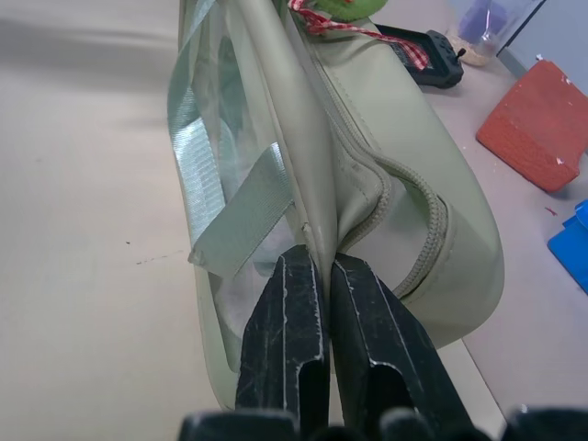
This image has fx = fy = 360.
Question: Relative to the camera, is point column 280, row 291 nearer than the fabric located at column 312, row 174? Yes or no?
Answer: yes

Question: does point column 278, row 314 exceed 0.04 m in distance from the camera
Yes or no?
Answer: yes

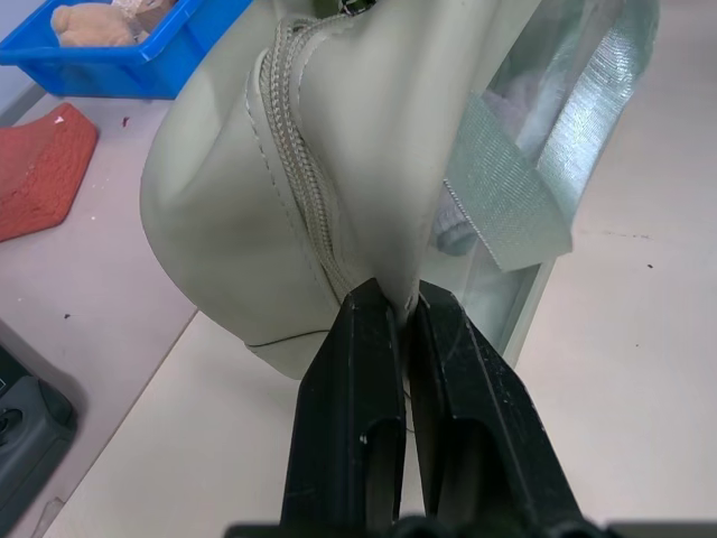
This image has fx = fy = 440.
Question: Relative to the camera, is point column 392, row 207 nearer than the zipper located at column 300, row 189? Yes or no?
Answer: yes

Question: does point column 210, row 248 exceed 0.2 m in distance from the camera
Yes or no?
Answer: no

